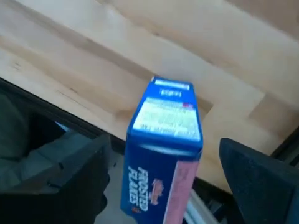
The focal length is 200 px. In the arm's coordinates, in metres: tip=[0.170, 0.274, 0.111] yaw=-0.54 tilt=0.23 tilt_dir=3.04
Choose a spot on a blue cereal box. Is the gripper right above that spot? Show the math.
Blue cereal box: pixel (165, 137)
Going straight down, the gripper lands at: (165, 146)
Error right in the picture ≈ -0.001 m
Error up in the picture ≈ 0.005 m
Picture right, in the arm's axes = (cos(yaw), sin(yaw)) = (cos(-0.54), sin(-0.54)) = (0.858, -0.514)
Picture up, in the arm's axes = (-sin(yaw), cos(yaw)) = (0.514, 0.858)
Move = error right * picture right + error up * picture up = -0.001 * (0.858, -0.514) + 0.005 * (0.514, 0.858) = (0.002, 0.005) m
Goal = tip + move = (0.170, 0.274) + (0.002, 0.005) = (0.172, 0.279) m
Length of the move = sqrt(0.002^2 + 0.005^2) = 0.005 m
Lined up (within 0.02 m)? 0.005 < 0.02, so yes
